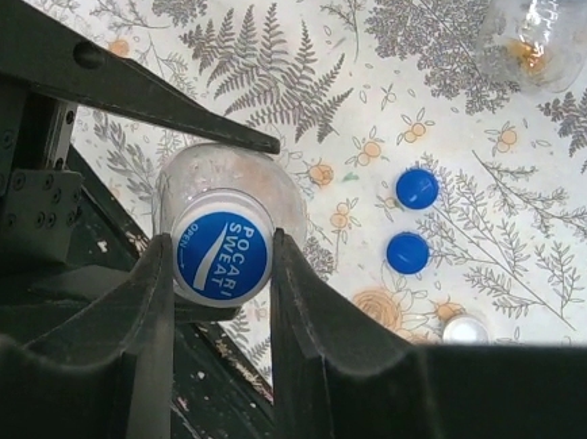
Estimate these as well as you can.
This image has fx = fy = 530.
If the arm reached for the image centre instead of the blue cap at (409,253), which way would it need to shift to reach the blue cap at (409,253), left or right?
Right
Suppose a bug flipped the camera feed horizontally. Would the bottle at (537,33) then show up to the right or left of the blue cap at (409,253)?
Left
